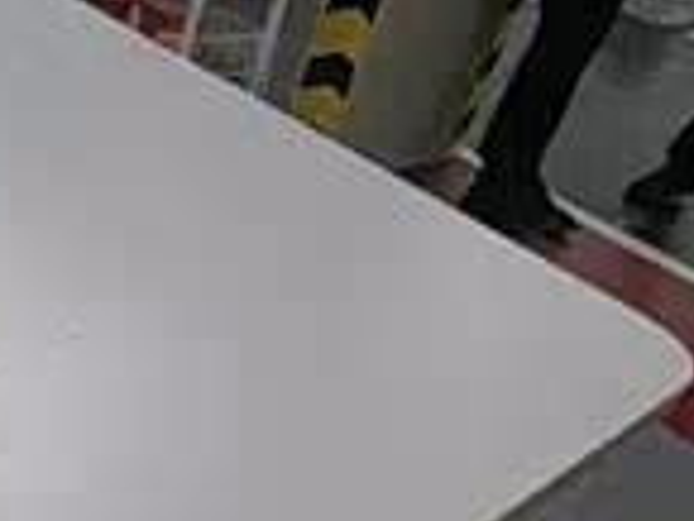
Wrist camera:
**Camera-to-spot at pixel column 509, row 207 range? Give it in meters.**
2.91

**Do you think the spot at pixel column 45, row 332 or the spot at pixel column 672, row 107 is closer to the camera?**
spot at pixel column 45, row 332

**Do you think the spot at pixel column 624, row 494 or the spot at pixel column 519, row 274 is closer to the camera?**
spot at pixel column 519, row 274

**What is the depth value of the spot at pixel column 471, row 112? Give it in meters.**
3.26

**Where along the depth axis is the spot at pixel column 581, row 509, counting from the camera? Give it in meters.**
1.88

